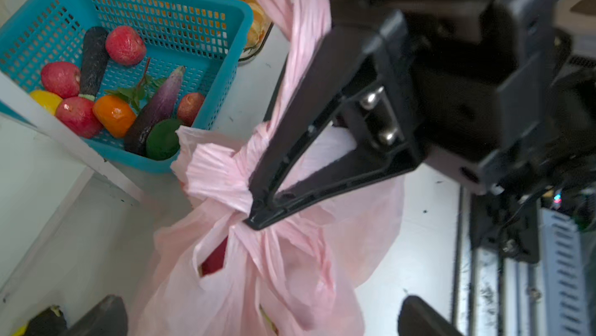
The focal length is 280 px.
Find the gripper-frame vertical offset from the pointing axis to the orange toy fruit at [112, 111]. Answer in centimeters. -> Down: 3.9 cm.
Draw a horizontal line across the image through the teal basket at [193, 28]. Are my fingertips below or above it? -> Below.
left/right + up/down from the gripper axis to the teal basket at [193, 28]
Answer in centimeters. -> Left: 10.7 cm and up: 5.3 cm.
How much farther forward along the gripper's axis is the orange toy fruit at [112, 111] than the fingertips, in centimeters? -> Roughly 31.2 cm.
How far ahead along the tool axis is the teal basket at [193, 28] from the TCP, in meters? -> Roughly 0.426 m.
